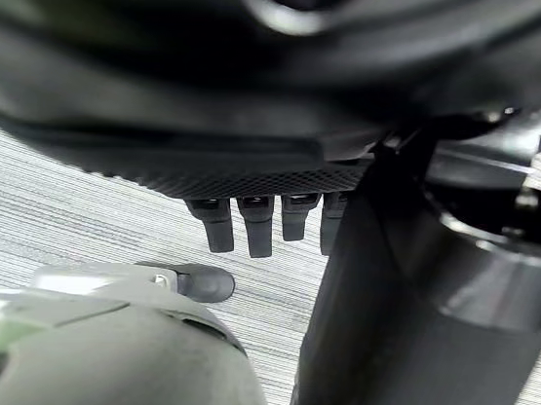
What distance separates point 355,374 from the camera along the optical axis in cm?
6.2

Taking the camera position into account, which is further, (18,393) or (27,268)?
(27,268)

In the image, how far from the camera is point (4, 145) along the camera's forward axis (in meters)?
0.536

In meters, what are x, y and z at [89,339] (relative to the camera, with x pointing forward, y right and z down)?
(0.095, -0.059, 0.044)

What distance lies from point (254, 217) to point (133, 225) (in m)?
0.458

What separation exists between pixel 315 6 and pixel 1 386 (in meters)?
0.100

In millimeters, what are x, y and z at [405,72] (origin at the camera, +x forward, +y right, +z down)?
(48, 22, -21)

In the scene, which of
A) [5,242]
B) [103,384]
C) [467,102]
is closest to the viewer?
[467,102]

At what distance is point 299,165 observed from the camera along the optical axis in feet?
0.240

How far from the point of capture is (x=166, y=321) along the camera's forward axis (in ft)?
0.423

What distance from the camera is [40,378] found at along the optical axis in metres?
0.072

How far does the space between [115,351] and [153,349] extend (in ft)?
0.043

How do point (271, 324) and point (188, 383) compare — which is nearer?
point (188, 383)

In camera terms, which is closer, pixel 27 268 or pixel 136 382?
pixel 136 382

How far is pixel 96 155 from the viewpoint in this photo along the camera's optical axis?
6.5 centimetres

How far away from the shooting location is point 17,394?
0.213 ft

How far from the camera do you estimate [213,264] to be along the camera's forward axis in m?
0.552

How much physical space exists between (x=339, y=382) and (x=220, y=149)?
0.196ft

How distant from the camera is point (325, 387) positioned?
71mm

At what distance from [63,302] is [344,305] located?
0.388 ft

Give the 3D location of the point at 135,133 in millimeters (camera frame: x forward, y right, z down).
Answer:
(60, -26, -13)

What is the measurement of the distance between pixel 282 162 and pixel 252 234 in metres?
0.103

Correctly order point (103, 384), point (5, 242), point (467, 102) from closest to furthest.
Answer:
1. point (467, 102)
2. point (103, 384)
3. point (5, 242)
